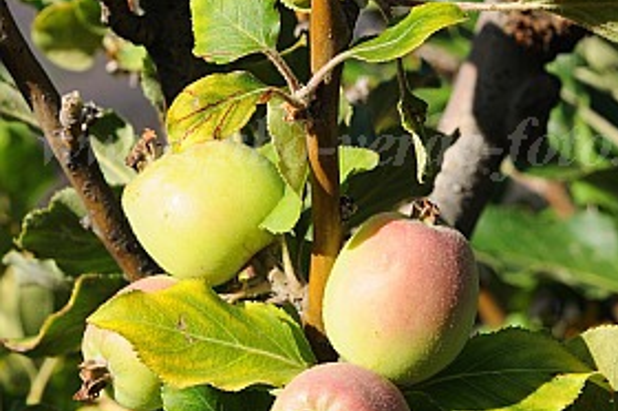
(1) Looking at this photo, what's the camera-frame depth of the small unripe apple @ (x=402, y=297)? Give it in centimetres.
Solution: 59.8 centimetres
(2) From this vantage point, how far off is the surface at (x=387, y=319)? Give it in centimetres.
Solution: 59.8 centimetres
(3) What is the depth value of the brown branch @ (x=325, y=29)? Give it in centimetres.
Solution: 61.2 centimetres
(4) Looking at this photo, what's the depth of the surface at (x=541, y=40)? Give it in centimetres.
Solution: 87.1 centimetres
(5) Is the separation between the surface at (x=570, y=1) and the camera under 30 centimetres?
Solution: no
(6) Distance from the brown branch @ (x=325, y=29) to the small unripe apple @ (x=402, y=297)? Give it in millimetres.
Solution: 76 millimetres
